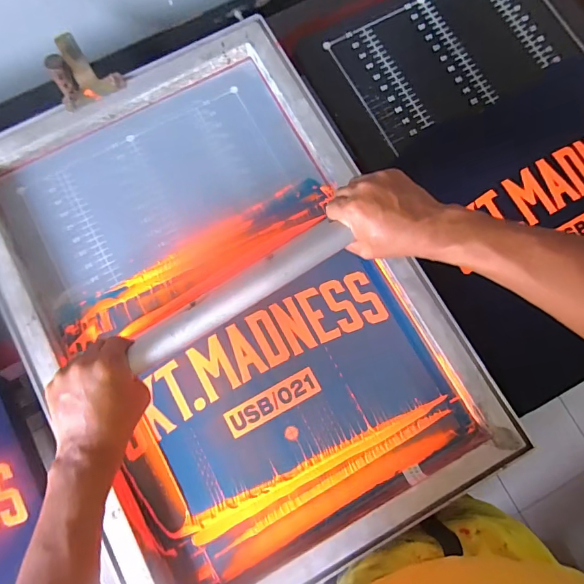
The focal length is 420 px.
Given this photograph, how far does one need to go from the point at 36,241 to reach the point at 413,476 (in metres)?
0.551

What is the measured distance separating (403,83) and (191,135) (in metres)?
0.306

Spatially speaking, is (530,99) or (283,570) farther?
(530,99)

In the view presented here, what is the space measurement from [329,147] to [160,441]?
0.421 meters

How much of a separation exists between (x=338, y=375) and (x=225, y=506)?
0.651 feet

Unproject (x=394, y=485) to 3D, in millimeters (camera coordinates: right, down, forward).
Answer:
(120, 226, 479)

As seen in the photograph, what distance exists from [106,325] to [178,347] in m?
0.165

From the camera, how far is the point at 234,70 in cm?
61.2

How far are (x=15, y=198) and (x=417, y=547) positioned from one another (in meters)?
0.647

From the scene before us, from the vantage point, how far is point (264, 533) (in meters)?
0.469

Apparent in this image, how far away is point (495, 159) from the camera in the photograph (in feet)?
1.927

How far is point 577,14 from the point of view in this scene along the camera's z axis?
62.8cm

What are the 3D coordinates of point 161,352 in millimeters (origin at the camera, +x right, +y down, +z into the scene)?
(-127, 61, 415)

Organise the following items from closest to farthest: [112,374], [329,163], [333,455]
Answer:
[112,374]
[333,455]
[329,163]

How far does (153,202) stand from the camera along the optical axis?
0.579 metres

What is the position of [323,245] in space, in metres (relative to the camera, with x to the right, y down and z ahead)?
(0.033, -0.047, 0.439)

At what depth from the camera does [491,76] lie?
607 mm

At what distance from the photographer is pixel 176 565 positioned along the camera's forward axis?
0.462 metres

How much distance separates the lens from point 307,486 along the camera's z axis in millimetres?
480

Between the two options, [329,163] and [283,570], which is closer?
[283,570]

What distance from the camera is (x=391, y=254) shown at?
43.7cm

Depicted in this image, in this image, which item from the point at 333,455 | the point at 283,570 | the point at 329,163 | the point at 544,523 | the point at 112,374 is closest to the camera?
the point at 112,374

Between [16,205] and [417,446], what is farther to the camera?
[16,205]
